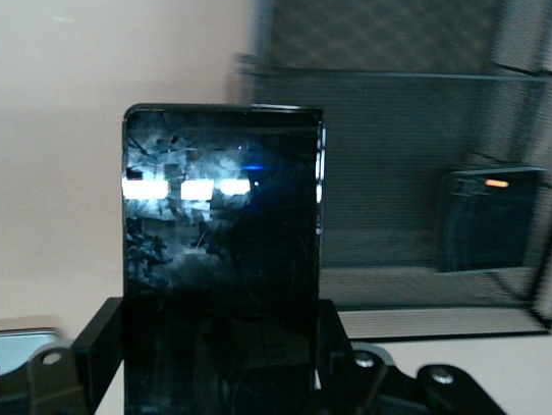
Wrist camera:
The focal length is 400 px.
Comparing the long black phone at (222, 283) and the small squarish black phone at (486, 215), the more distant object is the small squarish black phone.
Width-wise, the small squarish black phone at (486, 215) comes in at 7.1 cm.
